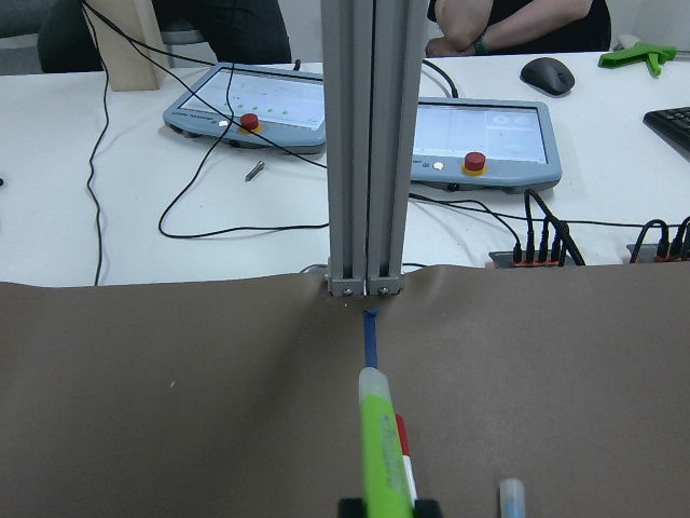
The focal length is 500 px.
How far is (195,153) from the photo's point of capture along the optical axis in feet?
2.709

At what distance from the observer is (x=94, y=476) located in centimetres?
37.0

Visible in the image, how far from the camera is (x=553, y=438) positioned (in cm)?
37.8

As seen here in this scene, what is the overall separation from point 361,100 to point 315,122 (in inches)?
19.54

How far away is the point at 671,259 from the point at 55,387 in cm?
65.9

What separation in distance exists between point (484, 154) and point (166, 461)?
568 millimetres

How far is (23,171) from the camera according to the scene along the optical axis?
31.83 inches

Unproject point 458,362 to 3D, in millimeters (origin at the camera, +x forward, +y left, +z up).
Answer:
(425, -97, -89)

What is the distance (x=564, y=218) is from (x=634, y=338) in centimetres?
29.2

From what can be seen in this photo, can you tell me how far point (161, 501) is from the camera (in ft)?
1.170

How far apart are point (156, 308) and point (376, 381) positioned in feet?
1.051

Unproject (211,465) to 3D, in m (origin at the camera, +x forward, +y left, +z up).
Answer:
(0.373, 0.100, -0.156)

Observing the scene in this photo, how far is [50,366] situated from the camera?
435mm

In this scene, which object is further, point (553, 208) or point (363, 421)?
point (553, 208)

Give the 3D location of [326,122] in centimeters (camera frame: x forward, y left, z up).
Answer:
(35.9, 1.4, 9.7)

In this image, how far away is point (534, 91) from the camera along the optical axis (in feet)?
3.018

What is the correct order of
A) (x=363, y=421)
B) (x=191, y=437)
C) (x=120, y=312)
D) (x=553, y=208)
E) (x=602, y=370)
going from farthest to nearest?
(x=553, y=208) > (x=120, y=312) > (x=602, y=370) > (x=191, y=437) > (x=363, y=421)

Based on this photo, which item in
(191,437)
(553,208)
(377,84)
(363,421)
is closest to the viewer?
(363,421)

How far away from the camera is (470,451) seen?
1.223ft

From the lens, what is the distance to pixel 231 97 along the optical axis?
0.885 m

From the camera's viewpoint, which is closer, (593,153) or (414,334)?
(414,334)

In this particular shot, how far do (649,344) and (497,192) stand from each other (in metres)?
0.351

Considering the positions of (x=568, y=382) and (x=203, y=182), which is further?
(x=203, y=182)
